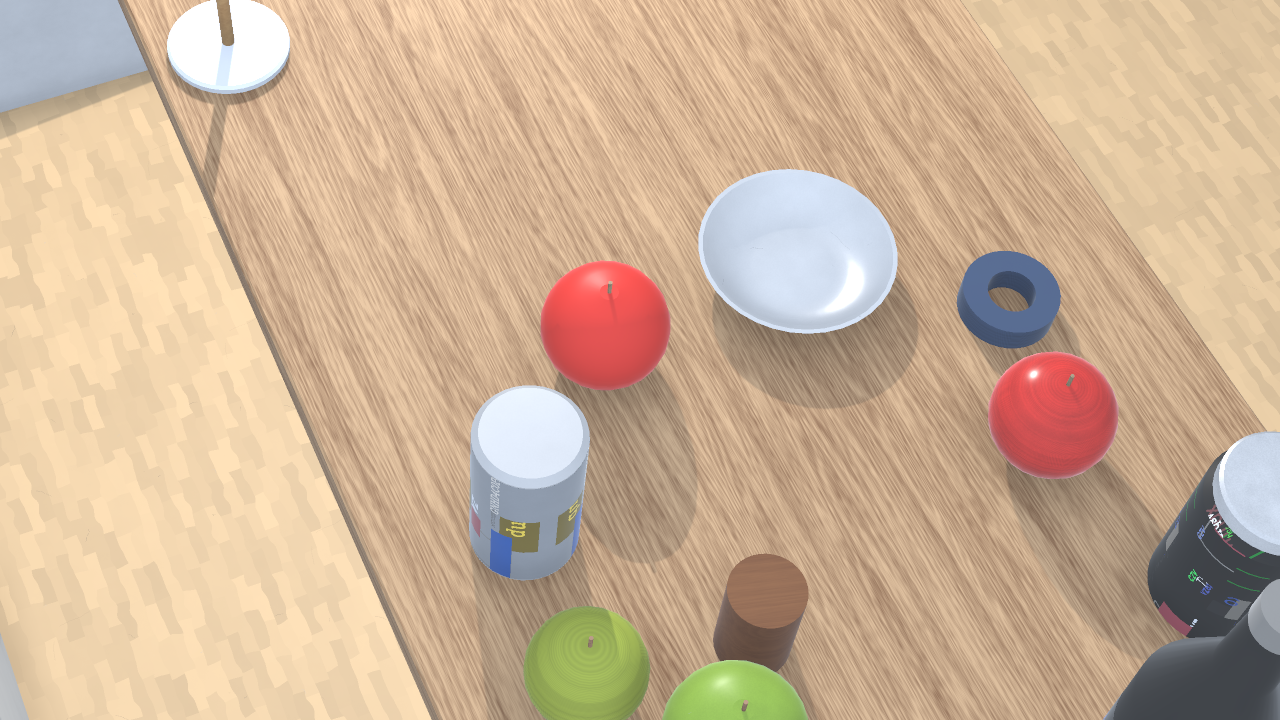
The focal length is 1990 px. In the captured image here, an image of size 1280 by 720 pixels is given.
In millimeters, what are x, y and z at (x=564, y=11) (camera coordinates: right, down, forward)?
(-54, -250, 1428)

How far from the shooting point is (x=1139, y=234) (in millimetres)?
2544

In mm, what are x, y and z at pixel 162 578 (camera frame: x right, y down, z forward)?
(-523, 239, 2183)

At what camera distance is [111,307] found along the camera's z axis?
93.07 inches

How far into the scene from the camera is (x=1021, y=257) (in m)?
1.319

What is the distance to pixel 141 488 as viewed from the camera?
224.0 cm

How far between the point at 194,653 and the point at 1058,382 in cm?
122.5

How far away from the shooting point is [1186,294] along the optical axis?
2.499 m

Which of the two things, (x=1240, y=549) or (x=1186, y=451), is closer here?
(x=1240, y=549)

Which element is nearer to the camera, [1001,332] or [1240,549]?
[1240,549]

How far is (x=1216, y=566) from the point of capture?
1.128 m

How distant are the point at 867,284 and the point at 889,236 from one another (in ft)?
0.117

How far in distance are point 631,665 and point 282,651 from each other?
1.126m

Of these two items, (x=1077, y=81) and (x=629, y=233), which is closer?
(x=629, y=233)

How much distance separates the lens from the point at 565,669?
1.091 meters

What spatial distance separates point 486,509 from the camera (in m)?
1.125

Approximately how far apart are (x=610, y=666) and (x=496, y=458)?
130mm
